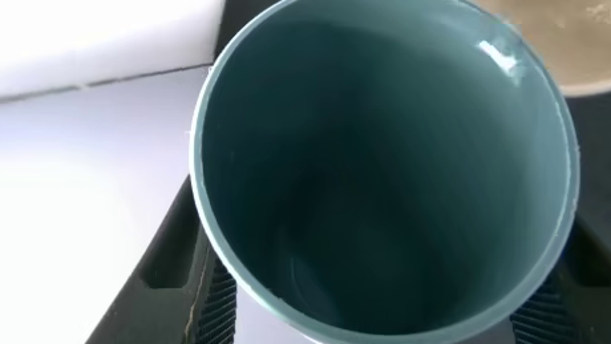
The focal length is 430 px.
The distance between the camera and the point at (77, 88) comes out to 43.6 centimetres.
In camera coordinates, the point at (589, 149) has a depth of 21.1 centimetres.
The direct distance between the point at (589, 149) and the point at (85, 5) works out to 39.9 centimetres.
